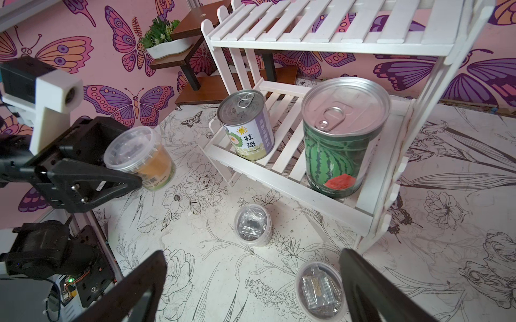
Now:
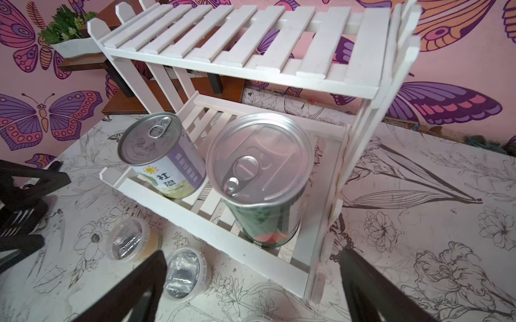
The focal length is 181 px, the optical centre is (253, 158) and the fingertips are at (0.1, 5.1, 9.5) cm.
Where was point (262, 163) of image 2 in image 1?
[345, 111]
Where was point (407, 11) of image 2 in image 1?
out of view
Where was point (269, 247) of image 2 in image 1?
[335, 197]
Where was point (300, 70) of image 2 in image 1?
[380, 38]
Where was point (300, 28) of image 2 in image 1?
[376, 8]
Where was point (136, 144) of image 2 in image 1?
[229, 112]
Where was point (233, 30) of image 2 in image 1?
[315, 17]
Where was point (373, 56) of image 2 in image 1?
[449, 21]
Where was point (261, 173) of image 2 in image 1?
[345, 117]
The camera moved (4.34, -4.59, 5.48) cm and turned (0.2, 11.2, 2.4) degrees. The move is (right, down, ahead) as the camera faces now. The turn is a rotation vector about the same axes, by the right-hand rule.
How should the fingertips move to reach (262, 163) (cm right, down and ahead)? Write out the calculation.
Match in image 1: (345, 111)
Lens distortion: small, but non-square pixels can throw off triangulation
Estimated depth ≈ 12.6 cm
Right of the camera = (x − centre x) × depth / focal length = (262 − 253) × 12.6 / 181 = 0.6 cm
Down from the camera = (y − centre y) × depth / focal length = (163 − 158) × 12.6 / 181 = 0.3 cm
From the fingertips = (right, down, depth) − fingertips = (0.6, 0.3, 12.6) − (0.1, 5.1, 9.5) = (0.5, -4.8, 3.1) cm
Between the fingers? no
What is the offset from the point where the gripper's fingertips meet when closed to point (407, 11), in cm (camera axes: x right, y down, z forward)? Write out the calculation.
Match in image 1: out of view, so can't triangulate
Estimated depth ≈ 13.1 cm
Right of the camera ≈ 11.1 cm
Down from the camera ≈ -9.9 cm
From the fingertips = (right, down, depth) − fingertips = (11.1, -9.9, 13.1) − (0.1, 5.1, 9.5) = (11.0, -15.0, 3.6) cm
Between the fingers? no
